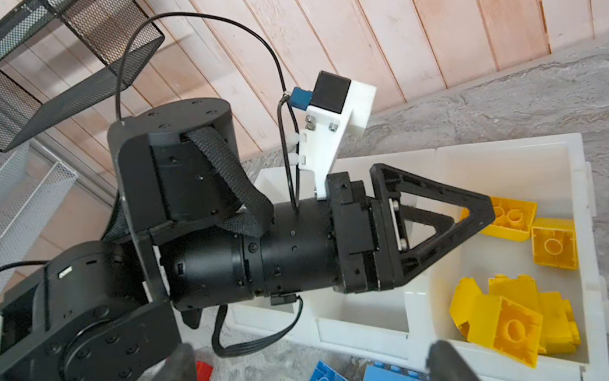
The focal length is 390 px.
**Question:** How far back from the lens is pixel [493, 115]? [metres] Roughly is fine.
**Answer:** 0.47 m

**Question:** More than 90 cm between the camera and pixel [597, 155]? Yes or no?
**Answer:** no

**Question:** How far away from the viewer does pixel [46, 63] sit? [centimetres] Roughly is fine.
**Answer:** 68 cm

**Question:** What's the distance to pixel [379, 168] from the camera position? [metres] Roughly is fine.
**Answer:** 0.23 m

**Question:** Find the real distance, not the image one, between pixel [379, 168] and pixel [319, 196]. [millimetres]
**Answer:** 46 mm

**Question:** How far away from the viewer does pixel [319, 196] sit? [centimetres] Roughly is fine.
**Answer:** 26 cm

